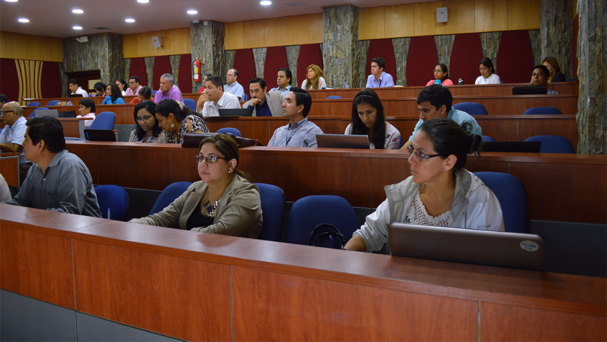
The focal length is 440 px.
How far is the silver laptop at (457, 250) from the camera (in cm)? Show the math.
Endpoints: (388, 237), (545, 254)
Actual size ≈ 38.3 cm
Apparent size = √((545 - 388)² + (254 - 237)²) = 158 px
Depth = focal length · actual size / apparent size = 440 · 38.3 / 158 = 106.7 cm
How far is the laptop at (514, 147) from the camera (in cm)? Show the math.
Endpoints: (480, 146), (540, 146)
Actual size ≈ 32.9 cm
Apparent size = 540 - 480 = 60 px
Depth = focal length · actual size / apparent size = 440 · 32.9 / 60 = 241.3 cm
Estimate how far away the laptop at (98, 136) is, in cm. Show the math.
Endpoints: (84, 134), (115, 135)
Actual size ≈ 28.2 cm
Apparent size = √((115 - 84)² + (135 - 134)²) = 31 px
Depth = focal length · actual size / apparent size = 440 · 28.2 / 31 = 400.3 cm
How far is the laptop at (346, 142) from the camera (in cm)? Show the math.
Endpoints: (316, 140), (369, 142)
Actual size ≈ 33.6 cm
Apparent size = √((369 - 316)² + (142 - 140)²) = 53 px
Depth = focal length · actual size / apparent size = 440 · 33.6 / 53 = 278.9 cm
